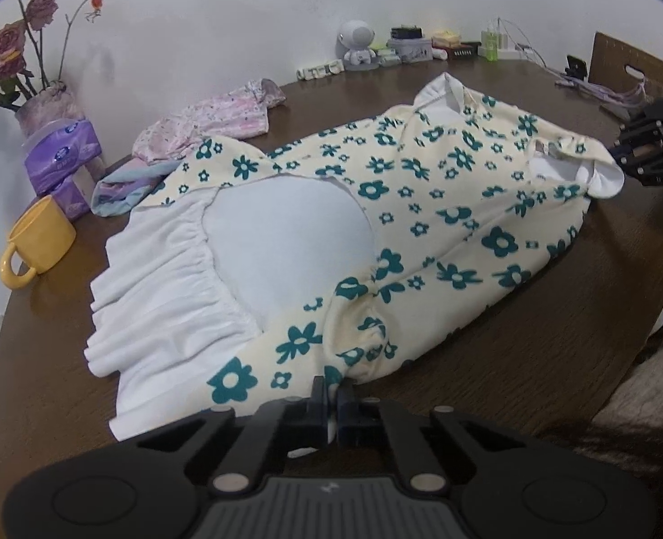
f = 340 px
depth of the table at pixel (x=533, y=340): 182mm
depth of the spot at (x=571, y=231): 227mm
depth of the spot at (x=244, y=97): 517mm
